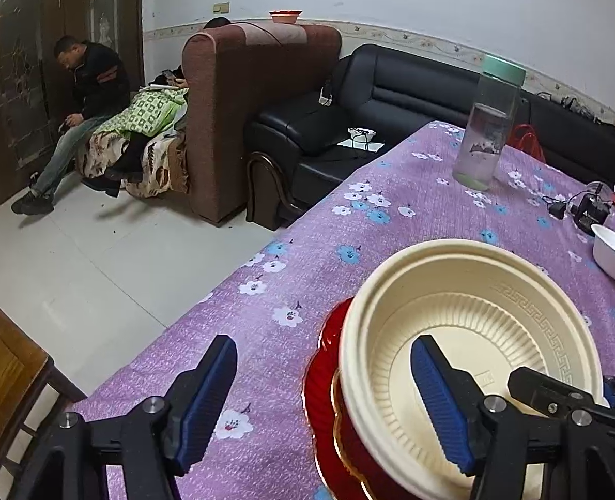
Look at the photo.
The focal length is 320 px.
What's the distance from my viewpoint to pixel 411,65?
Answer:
1.345 metres.
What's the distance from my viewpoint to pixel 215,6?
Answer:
1.838 metres.
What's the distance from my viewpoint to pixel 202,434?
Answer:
0.075 metres.
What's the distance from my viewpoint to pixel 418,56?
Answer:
1.460 metres.
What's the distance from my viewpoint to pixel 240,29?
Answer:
1.009 metres.
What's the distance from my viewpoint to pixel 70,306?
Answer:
1.087 metres.
